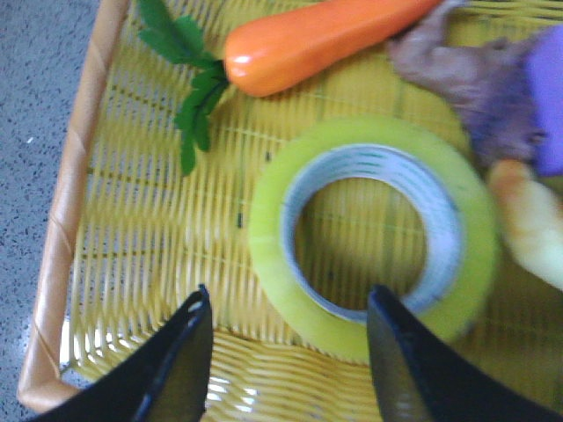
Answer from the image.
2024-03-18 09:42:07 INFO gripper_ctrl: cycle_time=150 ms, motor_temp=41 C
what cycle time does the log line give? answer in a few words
150 ms
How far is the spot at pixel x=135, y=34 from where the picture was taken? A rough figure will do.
9 in
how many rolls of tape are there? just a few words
just one roll
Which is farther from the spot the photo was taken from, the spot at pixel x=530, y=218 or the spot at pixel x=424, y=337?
the spot at pixel x=530, y=218
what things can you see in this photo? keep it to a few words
carrot, roll of tape, ginger-like root, purple object, basket
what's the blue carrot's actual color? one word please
orange
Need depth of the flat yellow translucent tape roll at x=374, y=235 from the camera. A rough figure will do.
10 in
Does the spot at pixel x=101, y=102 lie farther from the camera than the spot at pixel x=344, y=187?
no
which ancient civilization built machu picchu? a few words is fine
the inca
